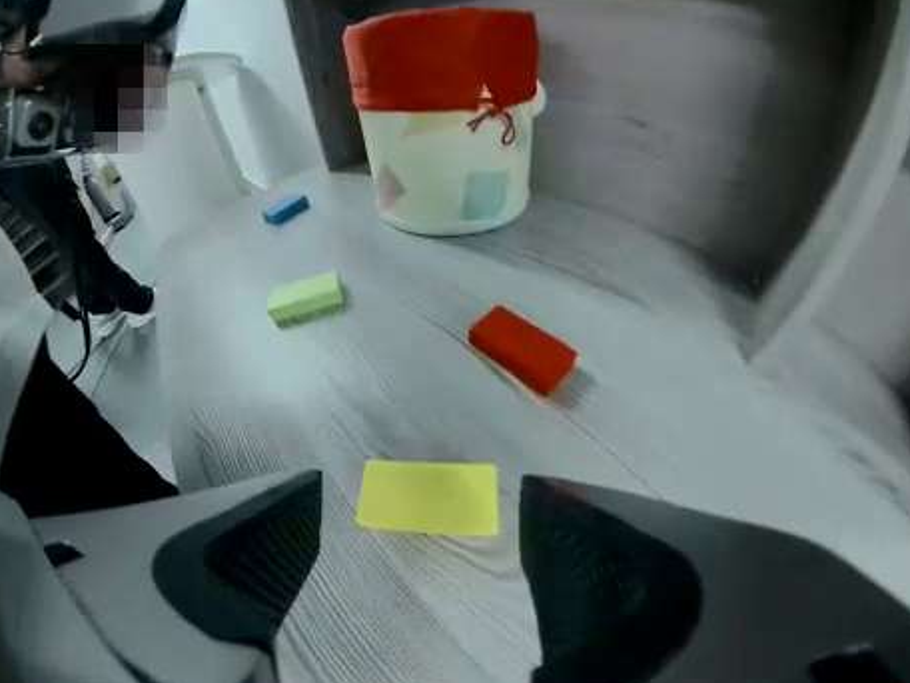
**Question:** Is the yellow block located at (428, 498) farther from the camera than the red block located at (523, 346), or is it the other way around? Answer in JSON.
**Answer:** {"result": "red block"}

